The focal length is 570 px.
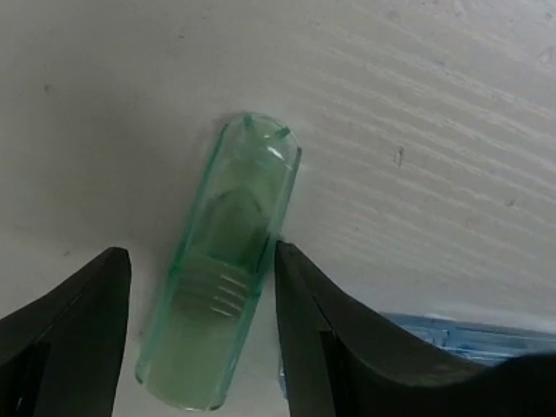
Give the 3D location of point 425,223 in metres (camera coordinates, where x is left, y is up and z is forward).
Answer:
(-0.037, -0.004, 0.149)

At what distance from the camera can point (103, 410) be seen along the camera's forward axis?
0.12m

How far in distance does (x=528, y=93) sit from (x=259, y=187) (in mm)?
67

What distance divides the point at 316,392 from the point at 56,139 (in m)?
0.09

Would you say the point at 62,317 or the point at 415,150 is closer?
the point at 62,317

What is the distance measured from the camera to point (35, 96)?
0.14 meters

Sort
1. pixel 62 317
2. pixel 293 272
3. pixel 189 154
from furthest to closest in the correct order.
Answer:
pixel 189 154 > pixel 293 272 > pixel 62 317

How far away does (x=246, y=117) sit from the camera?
0.457ft

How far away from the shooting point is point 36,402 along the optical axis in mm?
75

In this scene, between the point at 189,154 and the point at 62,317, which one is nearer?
the point at 62,317

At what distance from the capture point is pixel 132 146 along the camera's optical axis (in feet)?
0.47

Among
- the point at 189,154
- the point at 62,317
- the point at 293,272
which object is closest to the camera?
the point at 62,317

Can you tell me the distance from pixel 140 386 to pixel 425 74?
0.12 m

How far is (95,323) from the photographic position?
0.11 metres

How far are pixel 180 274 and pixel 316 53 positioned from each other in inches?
2.69

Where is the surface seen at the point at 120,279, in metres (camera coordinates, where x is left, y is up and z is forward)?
(0.038, -0.017, 0.135)

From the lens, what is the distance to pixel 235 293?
0.15m

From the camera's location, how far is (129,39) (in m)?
0.13

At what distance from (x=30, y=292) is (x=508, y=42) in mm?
142

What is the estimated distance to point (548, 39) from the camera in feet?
0.43

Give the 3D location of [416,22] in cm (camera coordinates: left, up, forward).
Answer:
(-3.1, 4.3, 13.1)

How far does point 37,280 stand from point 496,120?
0.13 metres

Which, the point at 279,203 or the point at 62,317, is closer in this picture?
the point at 62,317
